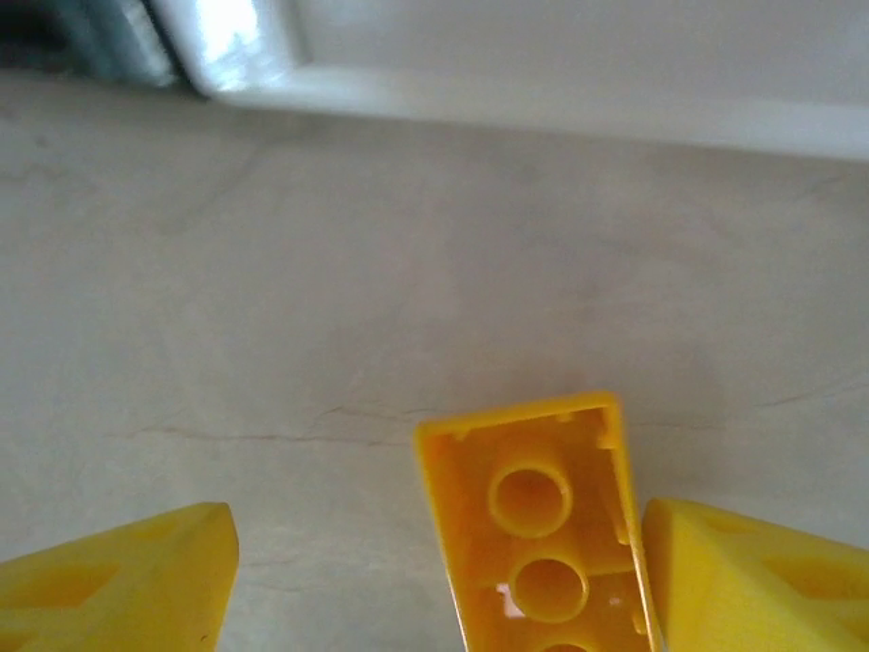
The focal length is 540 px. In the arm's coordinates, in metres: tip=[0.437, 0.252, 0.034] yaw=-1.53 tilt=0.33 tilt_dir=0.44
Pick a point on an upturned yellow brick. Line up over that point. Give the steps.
Upturned yellow brick: pixel (537, 531)
Spot straight below the gripper: (436, 528)
Gap right in the picture ≈ 0.018 m
Gap up in the picture ≈ 0.001 m
Picture right, in the arm's axes = (cos(yaw), sin(yaw)) = (cos(-1.53), sin(-1.53)) = (0.041, -0.999)
Picture up, in the arm's axes = (-sin(yaw), cos(yaw)) = (0.999, 0.041)
Move = gap right · picture right + gap up · picture up = 0.018 · (0.041, -0.999) + 0.001 · (0.999, 0.041) = (0.002, -0.018) m
New position = tip + move = (0.437, 0.252) + (0.002, -0.018) = (0.439, 0.234) m
Distance to move = √(0.002² + (-0.018)²) = 0.018 m
Lined up before the move (within 0.02 m)? 0.018 < 0.02, so yes
